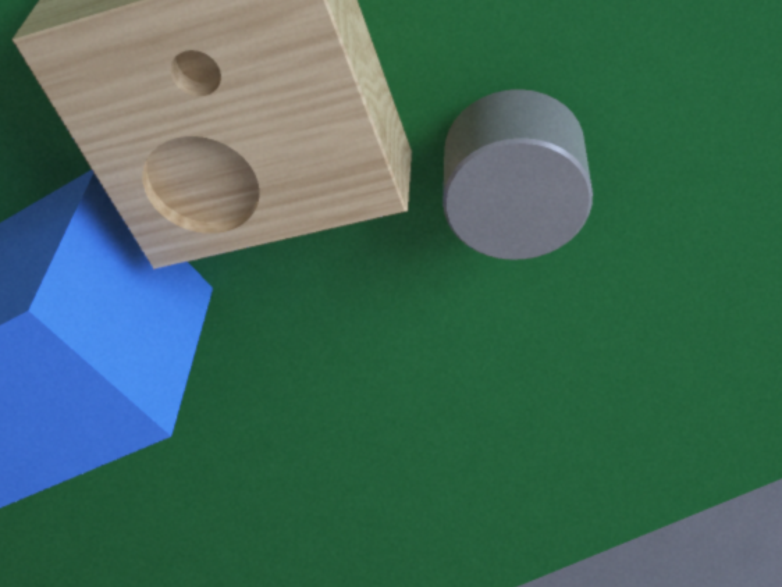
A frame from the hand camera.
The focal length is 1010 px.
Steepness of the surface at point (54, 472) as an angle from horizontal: 0°
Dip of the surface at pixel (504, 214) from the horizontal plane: 0°
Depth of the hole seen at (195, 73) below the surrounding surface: 0.5 cm
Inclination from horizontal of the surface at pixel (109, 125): 0°
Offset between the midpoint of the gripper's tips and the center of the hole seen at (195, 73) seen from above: 4.3 cm
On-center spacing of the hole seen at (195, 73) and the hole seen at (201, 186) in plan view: 2.8 cm
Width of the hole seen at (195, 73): 1.0 cm
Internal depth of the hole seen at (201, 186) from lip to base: 0.4 cm
